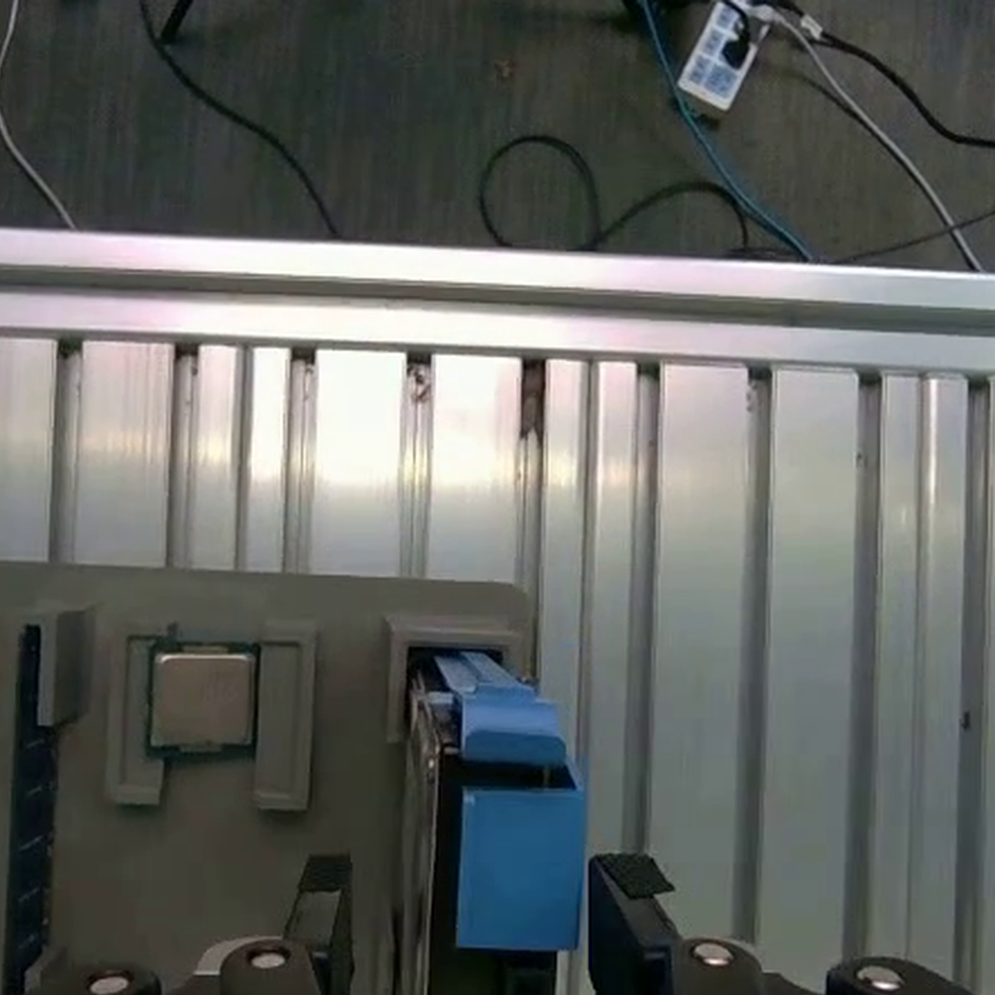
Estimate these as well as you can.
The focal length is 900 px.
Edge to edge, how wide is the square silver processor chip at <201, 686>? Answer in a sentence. I'd estimate 1.3 inches.
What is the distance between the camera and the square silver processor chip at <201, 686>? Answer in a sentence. It's roughly 11.2 inches from the lens.
